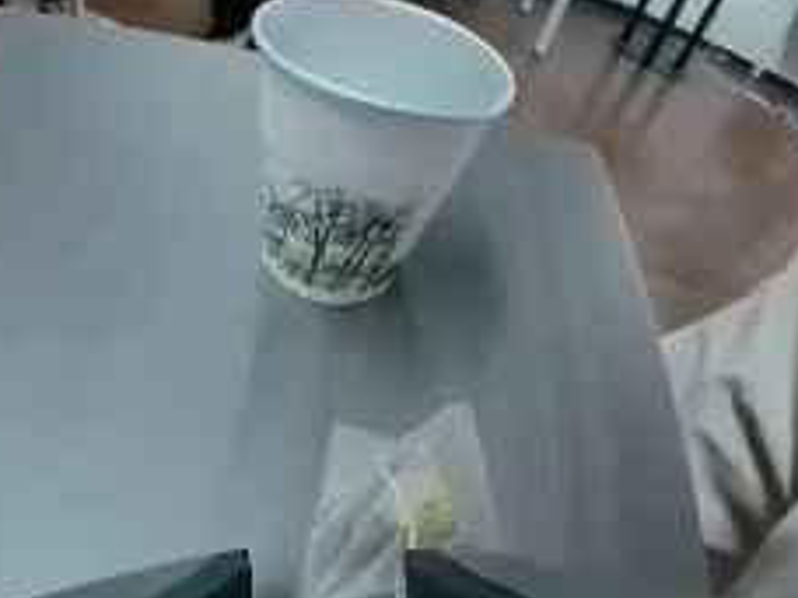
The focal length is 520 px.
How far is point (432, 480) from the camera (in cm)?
13.8
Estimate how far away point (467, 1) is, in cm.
268.0
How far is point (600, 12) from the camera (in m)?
3.258
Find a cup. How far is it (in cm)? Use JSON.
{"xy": [376, 141], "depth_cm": 12.7}
